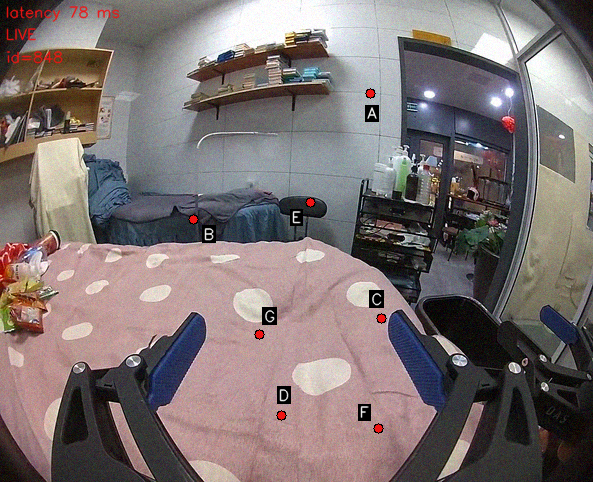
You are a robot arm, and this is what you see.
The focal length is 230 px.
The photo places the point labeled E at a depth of one hundred forty-five centimetres.
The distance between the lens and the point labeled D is sixteen centimetres.
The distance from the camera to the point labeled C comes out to thirty-two centimetres.
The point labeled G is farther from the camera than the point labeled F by nineteen centimetres.
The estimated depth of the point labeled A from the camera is one hundred eighteen centimetres.
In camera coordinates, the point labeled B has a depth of one hundred two centimetres.
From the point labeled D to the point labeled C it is twenty-one centimetres.
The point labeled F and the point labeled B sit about one hundred nine centimetres from each other.
